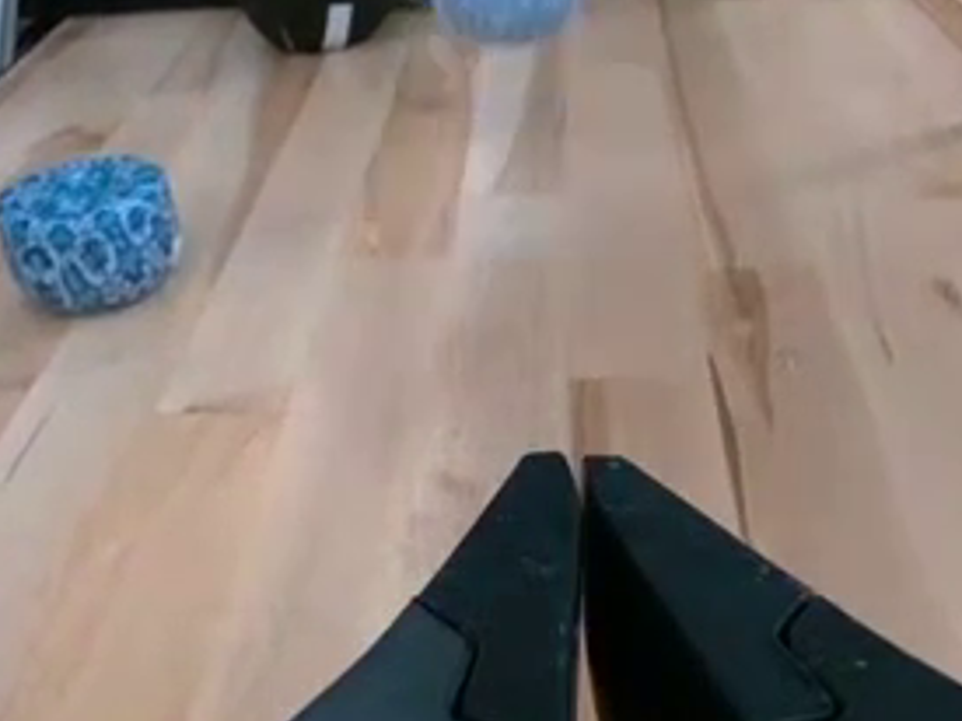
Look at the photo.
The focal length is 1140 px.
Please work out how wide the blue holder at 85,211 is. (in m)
0.060

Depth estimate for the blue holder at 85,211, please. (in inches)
15.6

